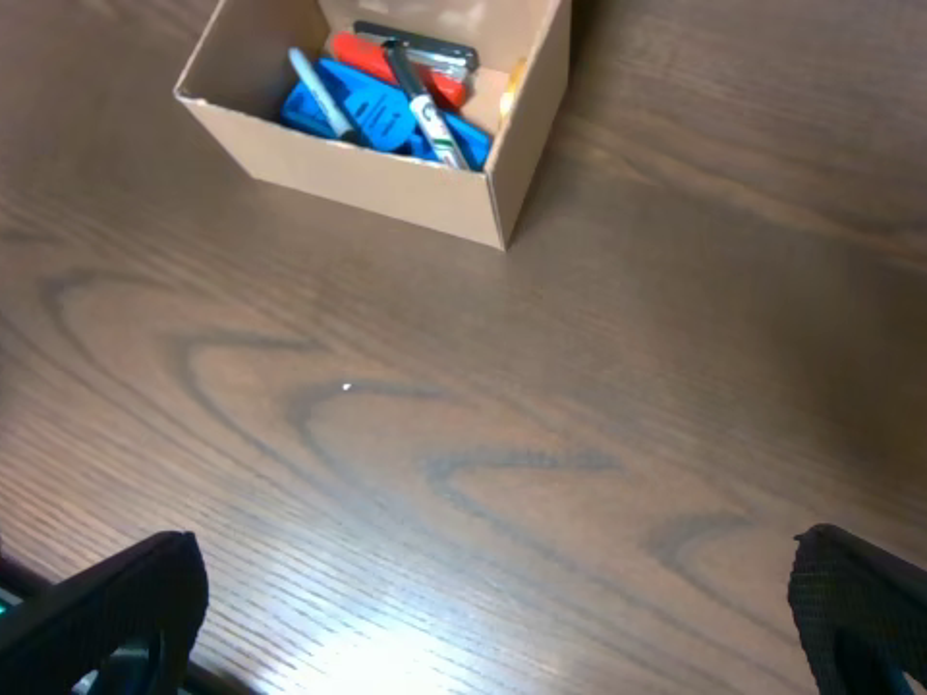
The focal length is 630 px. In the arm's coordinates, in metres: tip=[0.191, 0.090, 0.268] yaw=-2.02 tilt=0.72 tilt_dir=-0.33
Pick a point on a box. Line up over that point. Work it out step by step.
Box: at (236, 80)
Where the gripper would land: (541, 539)
Gap right in the picture ≈ -0.185 m
Gap up in the picture ≈ 0.278 m
Picture right, in the arm's axes = (cos(yaw), sin(yaw)) = (cos(-2.02), sin(-2.02)) = (-0.434, -0.901)
Picture up, in the arm's axes = (-sin(yaw), cos(yaw)) = (0.901, -0.434)
Move = gap right × picture right + gap up × picture up = -0.185 × (-0.434, -0.901) + 0.278 × (0.901, -0.434) = (0.331, 0.046) m
New position = tip + move = (0.191, 0.090) + (0.331, 0.046) = (0.522, 0.136) m
Distance to move = √(0.331² + 0.046²) = 0.334 m
Already lined up (within 0.02 m)? 0.334 ≥ 0.02, so no
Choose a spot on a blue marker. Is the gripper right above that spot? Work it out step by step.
Blue marker: at (300, 64)
Where the gripper would land: (541, 539)
Gap right in the picture ≈ -0.154 m
Gap up in the picture ≈ 0.304 m
Picture right, in the arm's axes = (cos(yaw), sin(yaw)) = (cos(-2.02), sin(-2.02)) = (-0.434, -0.901)
Picture up, in the arm's axes = (-sin(yaw), cos(yaw)) = (0.901, -0.434)
Move = gap right × picture right + gap up × picture up = -0.154 × (-0.434, -0.901) + 0.304 × (0.901, -0.434) = (0.341, 0.007) m
New position = tip + move = (0.191, 0.090) + (0.341, 0.007) = (0.532, 0.097) m
Distance to move = √(0.341² + 0.007²) = 0.341 m
Lined up (within 0.02 m)? 0.341 ≥ 0.02, so no
